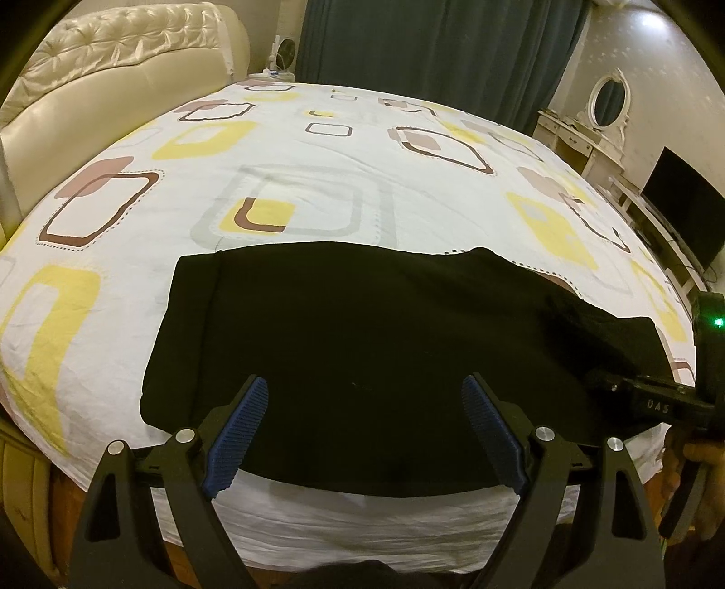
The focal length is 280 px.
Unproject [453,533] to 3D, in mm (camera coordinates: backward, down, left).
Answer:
(-142, 169, -64)

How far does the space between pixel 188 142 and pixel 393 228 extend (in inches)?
20.36

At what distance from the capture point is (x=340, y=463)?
0.136 m

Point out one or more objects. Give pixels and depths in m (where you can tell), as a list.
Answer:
- oval mirror (610, 98)
- bed sheet (317, 181): 0.371 m
- dark screen (680, 209)
- cream tufted headboard (113, 82)

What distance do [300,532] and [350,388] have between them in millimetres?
105

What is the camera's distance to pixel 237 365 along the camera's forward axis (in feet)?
0.535

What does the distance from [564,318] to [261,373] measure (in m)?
0.270

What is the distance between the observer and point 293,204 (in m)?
0.326

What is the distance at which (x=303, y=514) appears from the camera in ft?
0.433

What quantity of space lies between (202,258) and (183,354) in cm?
8.7

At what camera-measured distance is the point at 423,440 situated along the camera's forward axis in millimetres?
148

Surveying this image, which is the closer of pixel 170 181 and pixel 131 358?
pixel 131 358

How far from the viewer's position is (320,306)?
195 mm

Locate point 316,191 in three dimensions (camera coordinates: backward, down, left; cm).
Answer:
(-35.3, -15.1, 6.6)

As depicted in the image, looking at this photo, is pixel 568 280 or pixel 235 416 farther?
pixel 568 280

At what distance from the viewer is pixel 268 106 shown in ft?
2.246

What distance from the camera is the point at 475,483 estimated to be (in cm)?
13.5

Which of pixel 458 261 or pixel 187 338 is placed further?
pixel 458 261
